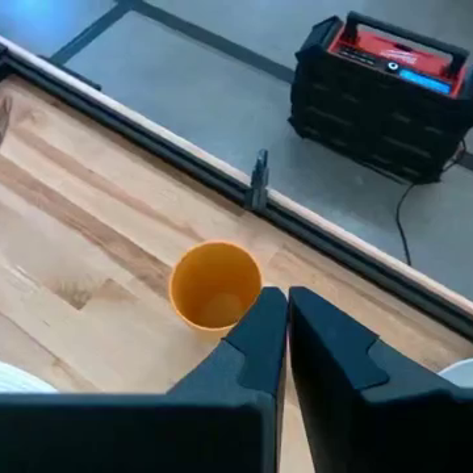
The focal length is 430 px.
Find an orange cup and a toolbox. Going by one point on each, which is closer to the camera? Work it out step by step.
Orange cup: at (214, 277), depth: about 40.2 cm
Toolbox: at (389, 93), depth: about 119.4 cm
Compare the depths: 40.2 < 119.4
Closer: orange cup
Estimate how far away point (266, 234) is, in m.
0.489
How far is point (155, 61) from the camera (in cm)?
169.2
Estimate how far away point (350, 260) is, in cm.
46.4
